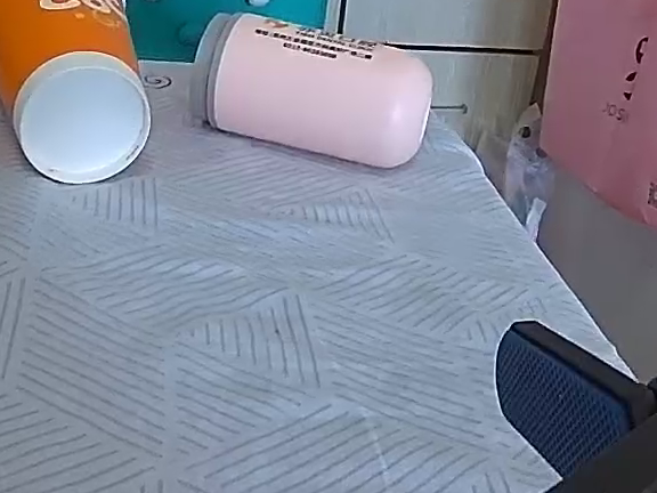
Assuming the lens faces south, is the pink tumbler west or east of the orange paper cup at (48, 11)?

west

If you pull the pink bag at (638, 79) toward the centre of the photo, on which side of it are you, left or right?

left

Which word wrongly describes where the pink tumbler is relative to the orange paper cup, left or right?

left

